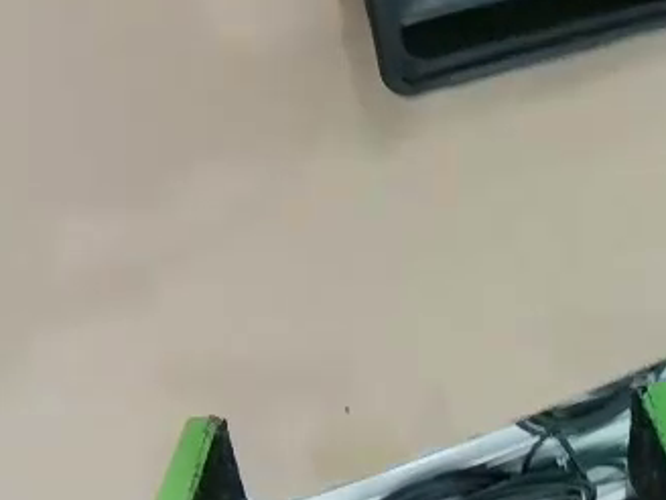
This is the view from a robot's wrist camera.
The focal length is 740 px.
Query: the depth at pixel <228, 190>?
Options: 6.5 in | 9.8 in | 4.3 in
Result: 9.8 in
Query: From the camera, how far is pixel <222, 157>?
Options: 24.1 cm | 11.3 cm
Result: 24.1 cm
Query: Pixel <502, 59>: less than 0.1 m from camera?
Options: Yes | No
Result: No
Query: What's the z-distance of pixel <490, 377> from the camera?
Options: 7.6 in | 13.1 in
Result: 13.1 in
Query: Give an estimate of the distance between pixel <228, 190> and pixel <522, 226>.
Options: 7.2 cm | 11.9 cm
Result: 11.9 cm
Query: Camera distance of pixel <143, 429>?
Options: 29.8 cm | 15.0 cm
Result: 29.8 cm
